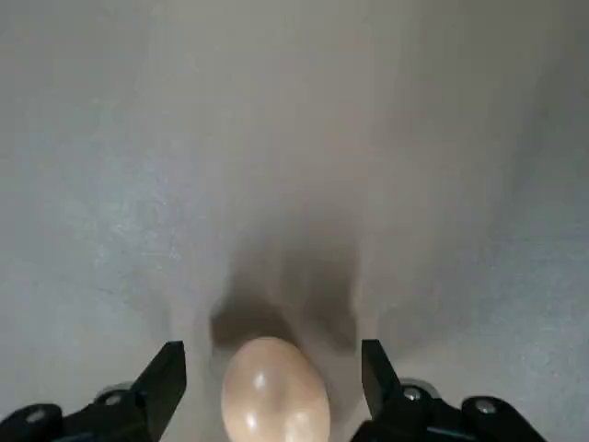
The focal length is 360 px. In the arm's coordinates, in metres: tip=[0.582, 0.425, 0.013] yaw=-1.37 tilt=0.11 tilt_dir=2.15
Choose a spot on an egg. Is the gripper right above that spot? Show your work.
Egg: at (274, 401)
Going straight down, the gripper lands at: (276, 347)
Error right in the image: about 0.004 m
Error up in the image: about -0.007 m
Image right, in the arm's axes = (cos(yaw), sin(yaw)) = (cos(-1.37), sin(-1.37)) = (0.199, -0.980)
Image up, in the arm's axes = (-sin(yaw), cos(yaw)) = (0.980, 0.199)
Move = error right * image right + error up * image up = 0.004 * (0.199, -0.980) + (-0.007) * (0.980, 0.199) = (-0.006, -0.005) m
Target = tip + move = (0.582, 0.425) + (-0.006, -0.005) = (0.576, 0.420) m
Length of the move = sqrt((-0.006)^2 + (-0.005)^2) = 0.008 m
Lined up (within 0.02 m)? 0.008 < 0.02, so yes
